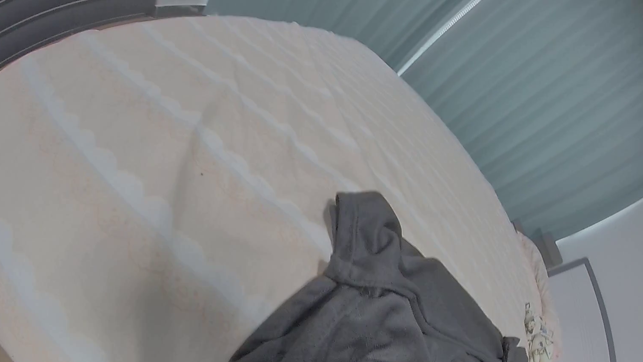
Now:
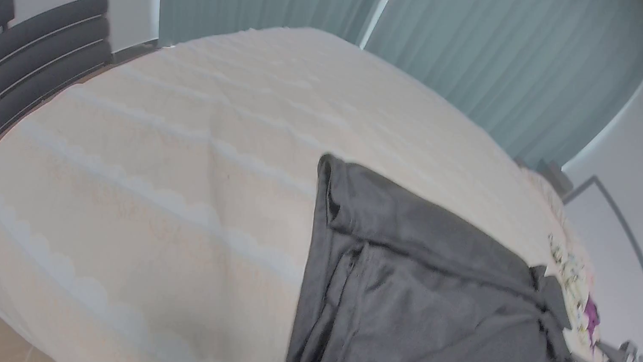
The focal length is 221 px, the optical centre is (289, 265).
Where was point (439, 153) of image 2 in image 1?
[442, 201]
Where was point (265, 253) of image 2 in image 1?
[213, 274]
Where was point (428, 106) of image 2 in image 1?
[445, 149]
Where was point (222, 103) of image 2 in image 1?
[229, 89]
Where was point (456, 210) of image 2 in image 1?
[442, 265]
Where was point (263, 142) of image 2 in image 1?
[255, 143]
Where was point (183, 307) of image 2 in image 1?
[106, 315]
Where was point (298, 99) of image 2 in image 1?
[312, 105]
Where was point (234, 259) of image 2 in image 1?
[176, 273]
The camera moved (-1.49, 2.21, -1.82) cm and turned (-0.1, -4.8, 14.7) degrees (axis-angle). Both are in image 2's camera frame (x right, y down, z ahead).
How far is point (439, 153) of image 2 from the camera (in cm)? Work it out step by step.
Match in image 1: (442, 201)
Lens distortion: too large to triangulate
Depth by eye ≈ 34.4 cm
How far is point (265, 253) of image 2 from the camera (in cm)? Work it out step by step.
Match in image 1: (213, 274)
Lens distortion: small
Without the rotation = (213, 274) rotated by (0.1, 4.8, -14.7) degrees = (238, 290)
Shift in y = 290 - 253 = 37 px
Pixels from centre = 290 - 265 = 25 px
Depth = (focal length * move down - pixels from centre * move ahead) / shift = (221 * 2.21 - 25 * (-1.82)) / 37 = (488.41 - (-45.5)) / 37 = 533.91 / 37 = 14.4 cm
